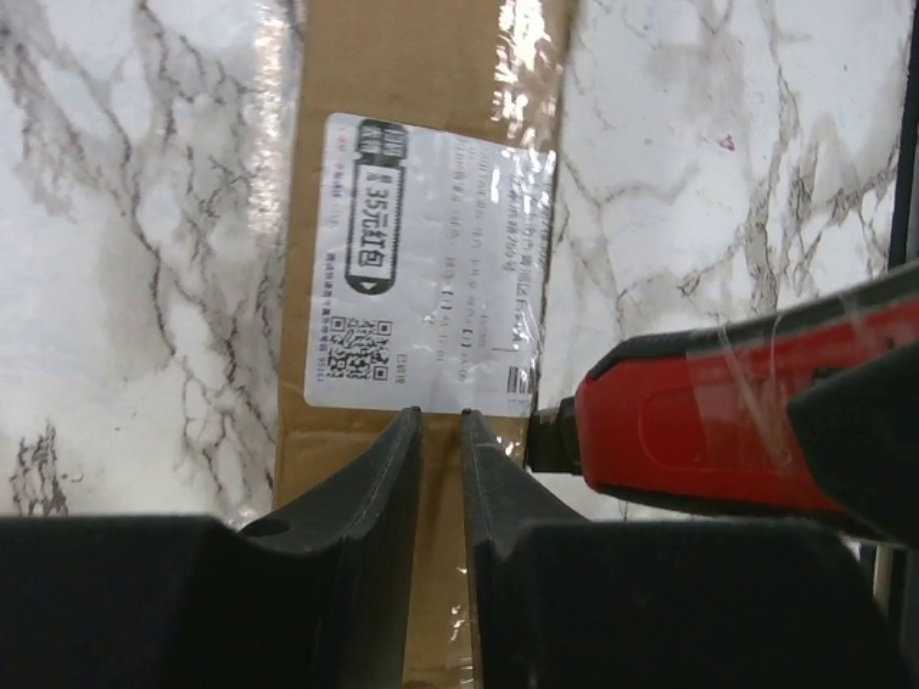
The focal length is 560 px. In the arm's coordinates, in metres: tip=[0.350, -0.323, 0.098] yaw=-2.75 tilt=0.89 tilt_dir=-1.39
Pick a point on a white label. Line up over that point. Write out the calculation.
White label: at (432, 237)
Where the gripper would land: (436, 420)
Gap right in the picture ≈ -0.002 m
Gap up in the picture ≈ 0.048 m
Picture right, in the arm's axes = (cos(yaw), sin(yaw)) = (cos(-2.75), sin(-2.75)) = (-0.924, -0.382)
Picture up, in the arm's axes = (-sin(yaw), cos(yaw)) = (0.382, -0.924)
Move = gap right × picture right + gap up × picture up = -0.002 × (-0.924, -0.382) + 0.048 × (0.382, -0.924) = (0.020, -0.044) m
Goal = tip + move = (0.350, -0.323) + (0.020, -0.044) = (0.370, -0.367) m
Distance to move = √(0.020² + (-0.044)²) = 0.048 m
Already lined up (within 0.02 m)? 0.048 ≥ 0.02, so no
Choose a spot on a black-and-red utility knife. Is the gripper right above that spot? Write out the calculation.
Black-and-red utility knife: at (678, 424)
Where the gripper would land: (436, 420)
Gap right in the picture ≈ 0.030 m
Gap up in the picture ≈ 0.006 m
Picture right, in the arm's axes = (cos(yaw), sin(yaw)) = (cos(-2.75), sin(-2.75)) = (-0.924, -0.382)
Picture up, in the arm's axes = (-sin(yaw), cos(yaw)) = (0.382, -0.924)
Move = gap right × picture right + gap up × picture up = 0.030 × (-0.924, -0.382) + 0.006 × (0.382, -0.924) = (-0.025, -0.017) m
Goal = tip + move = (0.350, -0.323) + (-0.025, -0.017) = (0.325, -0.340) m
Distance to move = √((-0.025)² + (-0.017)²) = 0.030 m
Lined up (within 0.02 m)? 0.030 ≥ 0.02, so no
